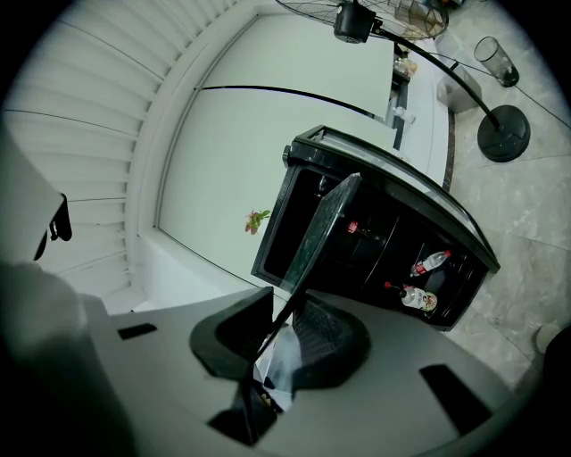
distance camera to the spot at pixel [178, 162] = 114cm.
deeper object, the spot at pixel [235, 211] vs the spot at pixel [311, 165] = The spot at pixel [235, 211].
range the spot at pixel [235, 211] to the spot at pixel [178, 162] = 92cm.
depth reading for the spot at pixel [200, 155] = 108cm.
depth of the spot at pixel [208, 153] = 106cm.
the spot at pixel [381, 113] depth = 77cm.
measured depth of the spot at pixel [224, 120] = 99cm.
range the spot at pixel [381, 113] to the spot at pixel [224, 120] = 137cm.
